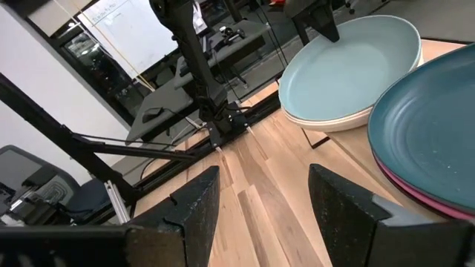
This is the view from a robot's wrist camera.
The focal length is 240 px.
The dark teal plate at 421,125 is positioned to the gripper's right.
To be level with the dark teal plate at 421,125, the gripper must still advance 11 cm.
